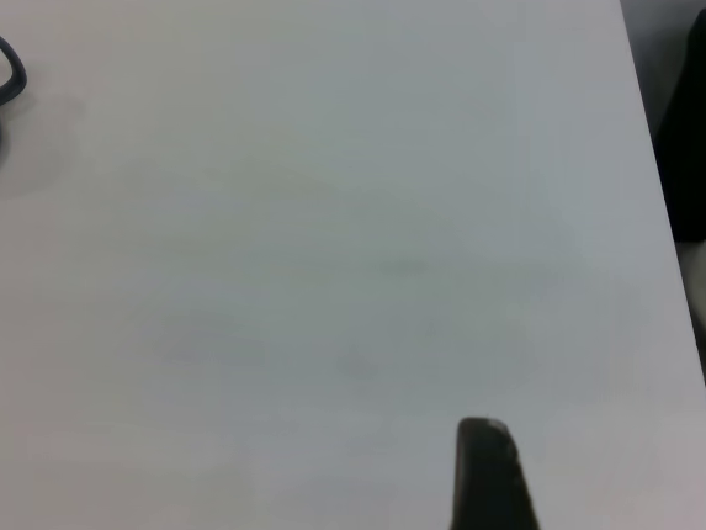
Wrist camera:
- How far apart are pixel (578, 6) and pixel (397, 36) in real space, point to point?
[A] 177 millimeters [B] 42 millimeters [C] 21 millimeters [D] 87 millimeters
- A
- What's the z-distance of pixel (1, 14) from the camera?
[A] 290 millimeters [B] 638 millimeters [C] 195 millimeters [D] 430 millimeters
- B
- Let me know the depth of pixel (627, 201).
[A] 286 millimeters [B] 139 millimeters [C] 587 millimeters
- C
